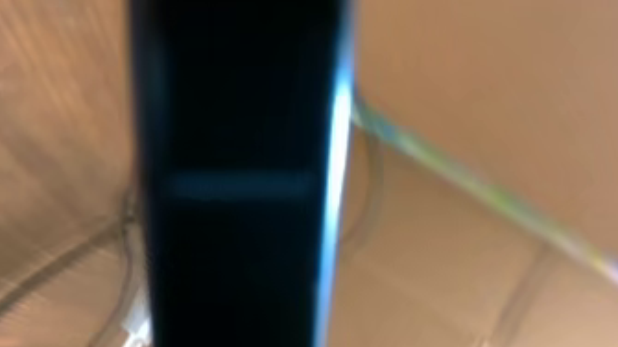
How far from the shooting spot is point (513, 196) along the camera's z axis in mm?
1096

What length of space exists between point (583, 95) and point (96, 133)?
0.66m

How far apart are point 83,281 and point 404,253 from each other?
75.6 centimetres

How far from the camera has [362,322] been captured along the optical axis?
104.1cm

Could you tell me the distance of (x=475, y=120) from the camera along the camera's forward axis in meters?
0.95

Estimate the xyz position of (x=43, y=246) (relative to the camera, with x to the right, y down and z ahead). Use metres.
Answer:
(-0.142, 0.039, 0.307)

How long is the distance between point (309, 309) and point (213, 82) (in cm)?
2.3

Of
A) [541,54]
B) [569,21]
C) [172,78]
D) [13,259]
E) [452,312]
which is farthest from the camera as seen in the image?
[452,312]

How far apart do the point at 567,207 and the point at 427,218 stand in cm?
22.4

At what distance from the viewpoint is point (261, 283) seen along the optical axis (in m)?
0.05

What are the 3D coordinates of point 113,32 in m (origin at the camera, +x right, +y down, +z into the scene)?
(-0.085, -0.061, 0.252)

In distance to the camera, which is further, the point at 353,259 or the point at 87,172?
the point at 353,259

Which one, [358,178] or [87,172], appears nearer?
[87,172]

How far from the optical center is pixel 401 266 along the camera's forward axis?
107.4cm

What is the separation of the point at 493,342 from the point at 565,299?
0.478ft

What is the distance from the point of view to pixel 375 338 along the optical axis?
103.5 centimetres

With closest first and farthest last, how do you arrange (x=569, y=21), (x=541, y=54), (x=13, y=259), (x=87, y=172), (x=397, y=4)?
(x=13, y=259), (x=87, y=172), (x=569, y=21), (x=541, y=54), (x=397, y=4)

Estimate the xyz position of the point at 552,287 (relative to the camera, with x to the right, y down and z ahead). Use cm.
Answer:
(41.0, 19.3, 107.9)

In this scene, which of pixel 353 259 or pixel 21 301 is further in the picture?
pixel 353 259

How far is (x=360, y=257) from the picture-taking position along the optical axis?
1075mm

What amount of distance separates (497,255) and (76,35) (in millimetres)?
978

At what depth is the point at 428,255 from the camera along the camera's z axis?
3.554ft

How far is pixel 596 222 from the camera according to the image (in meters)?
1.02
